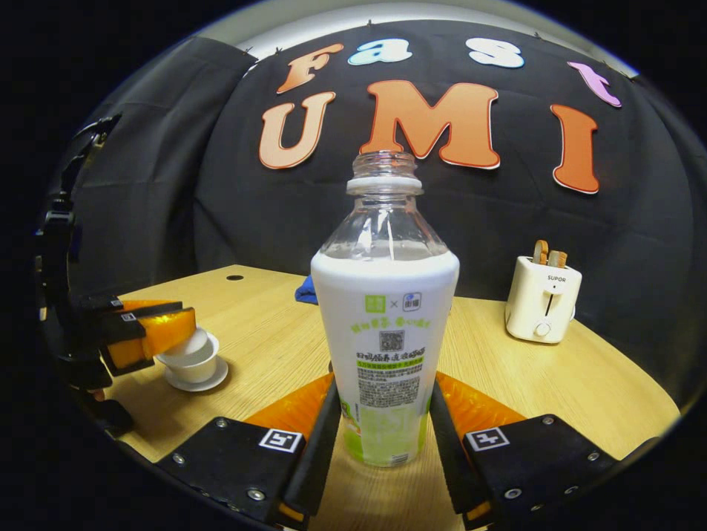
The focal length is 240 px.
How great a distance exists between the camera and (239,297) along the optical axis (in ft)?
1.71

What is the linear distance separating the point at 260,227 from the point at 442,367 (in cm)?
70.1

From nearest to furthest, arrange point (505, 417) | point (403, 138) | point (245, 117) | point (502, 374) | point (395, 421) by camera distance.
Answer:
point (505, 417) → point (395, 421) → point (502, 374) → point (403, 138) → point (245, 117)

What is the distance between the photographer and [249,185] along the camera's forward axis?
2.411ft

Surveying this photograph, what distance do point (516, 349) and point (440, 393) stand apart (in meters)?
0.35

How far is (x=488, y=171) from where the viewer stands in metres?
0.47

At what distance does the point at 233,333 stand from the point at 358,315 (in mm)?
363

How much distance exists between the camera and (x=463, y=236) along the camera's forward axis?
54.0 centimetres

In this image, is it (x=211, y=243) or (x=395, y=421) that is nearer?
(x=395, y=421)

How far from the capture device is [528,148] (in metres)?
0.40

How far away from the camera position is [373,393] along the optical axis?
87mm

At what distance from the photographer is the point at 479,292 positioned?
57.1cm

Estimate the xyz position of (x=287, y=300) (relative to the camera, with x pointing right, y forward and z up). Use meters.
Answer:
(-0.153, 0.530, -0.089)

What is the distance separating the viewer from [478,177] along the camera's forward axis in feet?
1.59

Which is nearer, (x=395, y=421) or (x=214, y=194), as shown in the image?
(x=395, y=421)

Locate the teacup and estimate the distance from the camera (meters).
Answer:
(196, 362), 0.190 meters

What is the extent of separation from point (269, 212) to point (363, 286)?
2.391 feet

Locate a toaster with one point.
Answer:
[543,298]

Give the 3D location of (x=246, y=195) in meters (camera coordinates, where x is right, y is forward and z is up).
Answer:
(-0.380, 0.746, 0.275)
